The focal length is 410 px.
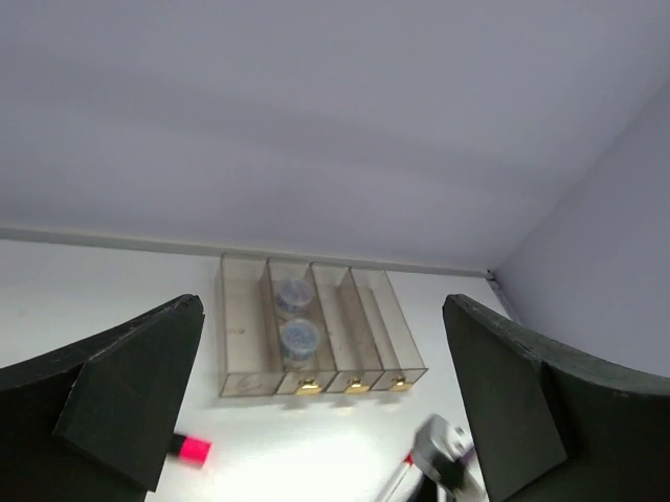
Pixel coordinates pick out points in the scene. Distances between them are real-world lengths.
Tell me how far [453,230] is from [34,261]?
2.523 ft

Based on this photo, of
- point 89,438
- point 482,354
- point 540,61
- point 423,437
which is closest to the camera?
point 89,438

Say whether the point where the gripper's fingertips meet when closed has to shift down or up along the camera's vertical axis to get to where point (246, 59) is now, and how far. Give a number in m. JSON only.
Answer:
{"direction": "up", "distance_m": 0.280}

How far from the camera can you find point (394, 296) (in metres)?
0.773

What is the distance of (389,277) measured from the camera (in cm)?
87.4

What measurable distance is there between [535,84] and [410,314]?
18.31 inches

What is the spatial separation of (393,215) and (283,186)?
23.9 centimetres

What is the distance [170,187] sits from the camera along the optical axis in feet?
2.141

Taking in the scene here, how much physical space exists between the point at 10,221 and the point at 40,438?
724 mm

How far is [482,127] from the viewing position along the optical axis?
71.6cm

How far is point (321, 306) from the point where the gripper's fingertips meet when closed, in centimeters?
53.7

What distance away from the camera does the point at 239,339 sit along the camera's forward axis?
633 millimetres

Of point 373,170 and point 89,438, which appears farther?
point 373,170

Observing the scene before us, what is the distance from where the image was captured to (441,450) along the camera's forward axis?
0.272m

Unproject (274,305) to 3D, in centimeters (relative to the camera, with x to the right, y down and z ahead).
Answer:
(-10.1, 7.8, 65.8)

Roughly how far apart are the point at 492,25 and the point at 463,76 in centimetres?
7.8

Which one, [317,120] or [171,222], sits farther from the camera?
[171,222]

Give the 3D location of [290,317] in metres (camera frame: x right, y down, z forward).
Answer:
(-0.076, 0.097, 0.658)

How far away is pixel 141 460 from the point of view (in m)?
0.106

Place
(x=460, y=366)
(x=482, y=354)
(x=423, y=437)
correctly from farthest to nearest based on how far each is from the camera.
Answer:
(x=423, y=437) > (x=460, y=366) > (x=482, y=354)

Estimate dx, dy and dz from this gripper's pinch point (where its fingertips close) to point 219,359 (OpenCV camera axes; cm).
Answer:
(-16.6, 13.1, 44.1)

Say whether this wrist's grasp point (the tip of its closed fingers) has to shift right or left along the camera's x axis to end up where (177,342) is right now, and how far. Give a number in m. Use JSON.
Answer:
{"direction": "left", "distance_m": 0.045}

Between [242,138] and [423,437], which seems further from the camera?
[242,138]

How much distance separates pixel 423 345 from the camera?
0.771 m

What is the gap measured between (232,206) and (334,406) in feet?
1.218

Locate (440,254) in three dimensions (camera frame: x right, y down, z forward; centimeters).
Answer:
(23.7, -0.6, 94.9)

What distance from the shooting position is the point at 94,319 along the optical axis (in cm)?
57.0
